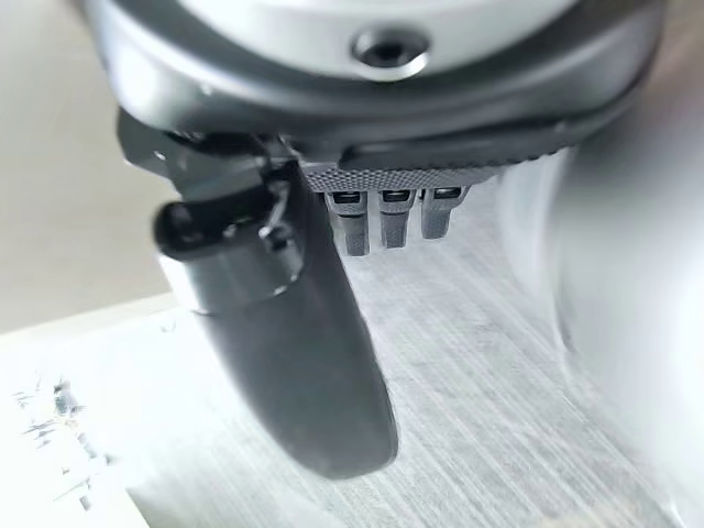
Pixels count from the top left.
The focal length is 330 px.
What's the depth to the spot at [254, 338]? About 0.07 m.
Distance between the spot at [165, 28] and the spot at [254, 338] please Approximately 0.05 m.
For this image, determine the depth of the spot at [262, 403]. I'd estimate 0.07 m.
